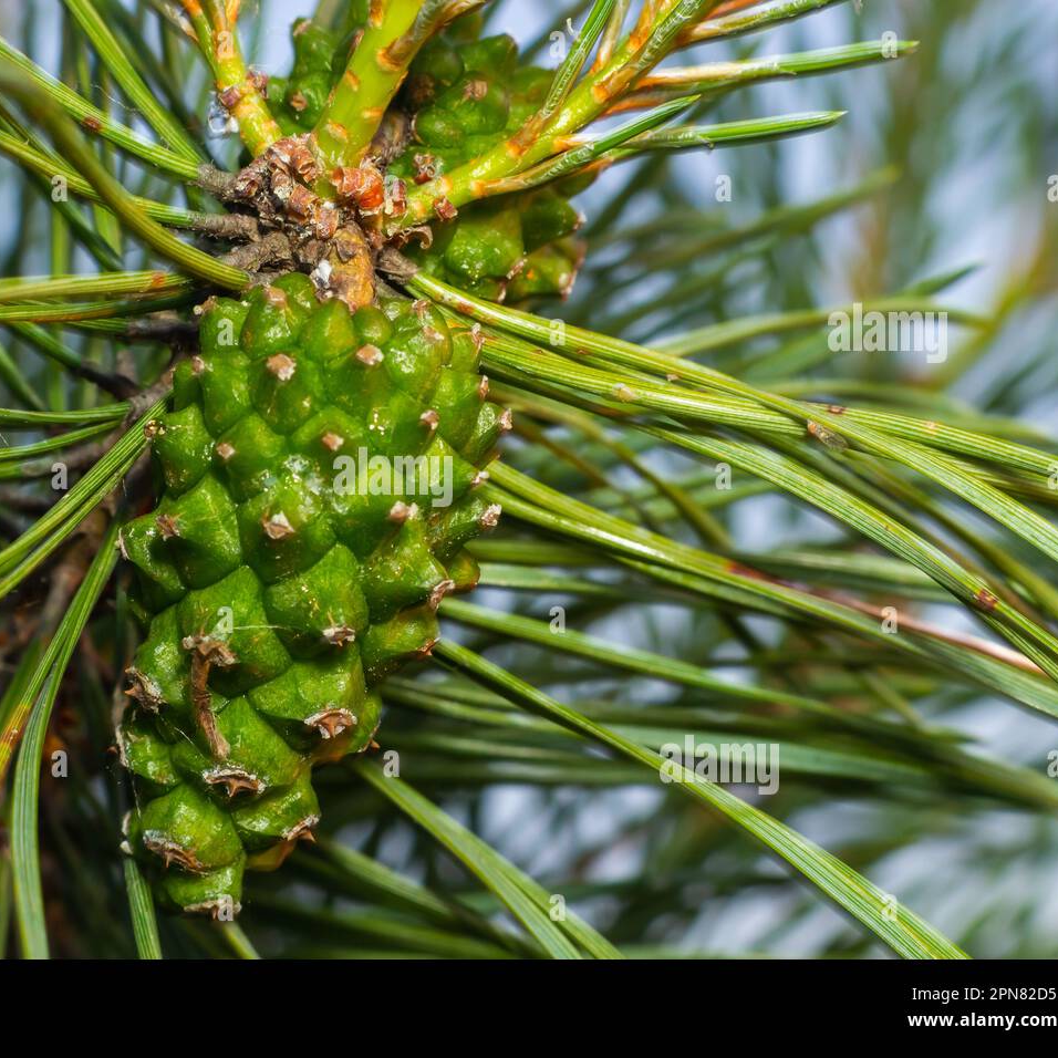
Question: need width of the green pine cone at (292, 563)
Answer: About 2.4 cm, judging by the image.

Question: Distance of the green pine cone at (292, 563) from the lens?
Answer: Maybe 13.1 cm.

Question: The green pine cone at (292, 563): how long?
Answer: Roughly 4.8 cm.

